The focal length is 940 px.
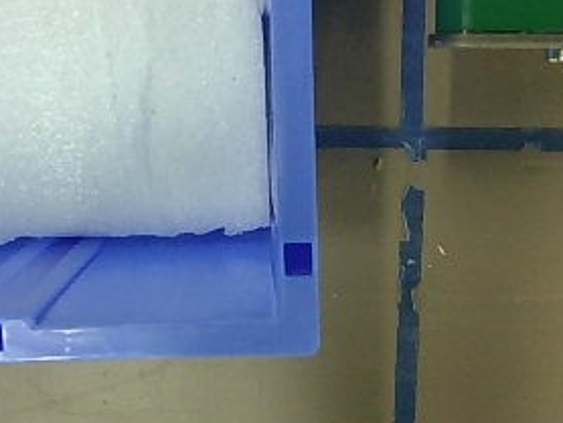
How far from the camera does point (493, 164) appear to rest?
412mm

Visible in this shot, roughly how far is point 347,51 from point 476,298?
12.4 centimetres

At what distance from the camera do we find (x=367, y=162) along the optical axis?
0.411m

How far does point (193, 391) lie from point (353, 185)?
118 millimetres

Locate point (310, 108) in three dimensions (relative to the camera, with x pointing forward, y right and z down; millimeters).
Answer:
(273, 9, -30)

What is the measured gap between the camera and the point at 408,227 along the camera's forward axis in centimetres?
41.6

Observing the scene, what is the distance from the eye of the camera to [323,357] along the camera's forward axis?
424mm

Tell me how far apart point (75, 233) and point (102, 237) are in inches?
0.49

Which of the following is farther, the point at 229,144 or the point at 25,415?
the point at 25,415

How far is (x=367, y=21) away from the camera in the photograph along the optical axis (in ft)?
1.317

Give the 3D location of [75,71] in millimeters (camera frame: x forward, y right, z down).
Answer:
(369, -81, -55)

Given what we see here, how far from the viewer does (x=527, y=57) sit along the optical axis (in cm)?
40.5

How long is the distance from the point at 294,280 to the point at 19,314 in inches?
3.31

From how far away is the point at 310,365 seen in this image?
0.424 meters

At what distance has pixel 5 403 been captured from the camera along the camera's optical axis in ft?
1.389

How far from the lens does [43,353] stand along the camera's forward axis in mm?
277

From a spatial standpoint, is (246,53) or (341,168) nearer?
(246,53)

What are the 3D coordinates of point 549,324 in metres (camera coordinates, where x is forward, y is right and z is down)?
(0.424, 0.120, 0.050)

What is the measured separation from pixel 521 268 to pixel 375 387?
3.31 inches

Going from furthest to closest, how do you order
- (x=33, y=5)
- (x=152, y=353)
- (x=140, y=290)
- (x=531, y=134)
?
(x=531, y=134) > (x=33, y=5) > (x=140, y=290) > (x=152, y=353)

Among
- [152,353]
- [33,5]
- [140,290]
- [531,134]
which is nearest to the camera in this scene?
[152,353]

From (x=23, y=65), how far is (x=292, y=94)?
0.144 m

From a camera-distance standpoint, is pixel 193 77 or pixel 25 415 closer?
pixel 193 77
